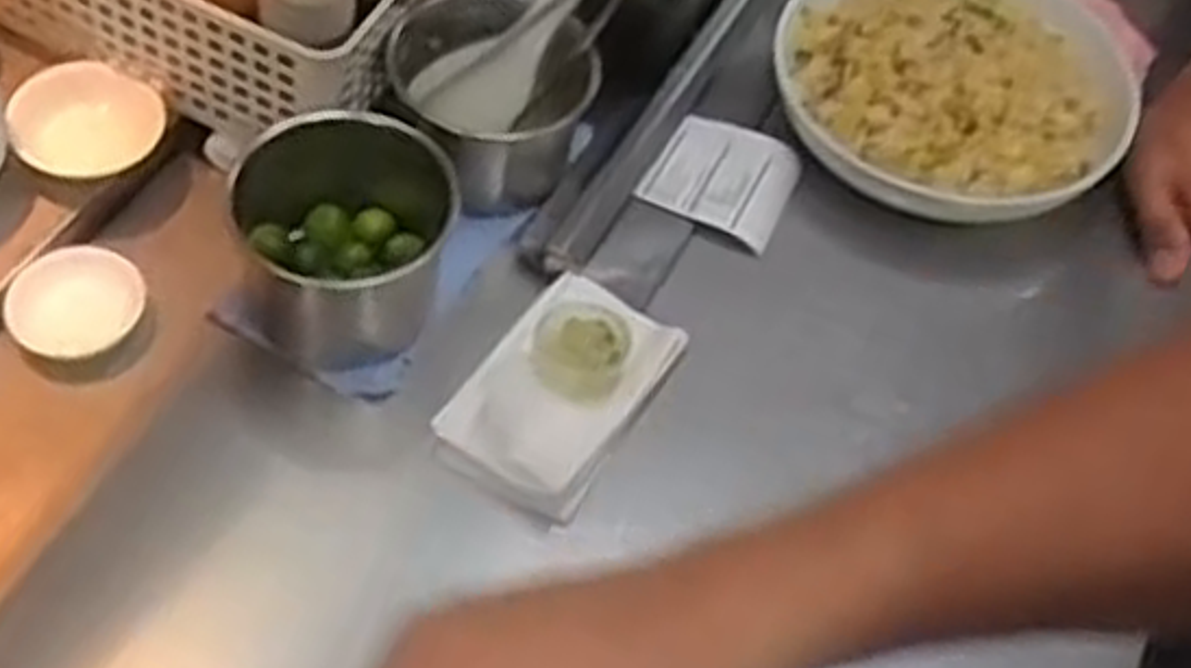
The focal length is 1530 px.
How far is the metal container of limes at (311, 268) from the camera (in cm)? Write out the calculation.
Edges: (344, 110), (344, 372)
Actual size ≈ 14.1 cm
Size in the image = 372 - 110 = 262 px
Distance = focal length · actual size / size in the image = 1530 · 14.1 / 262 = 82.3 cm
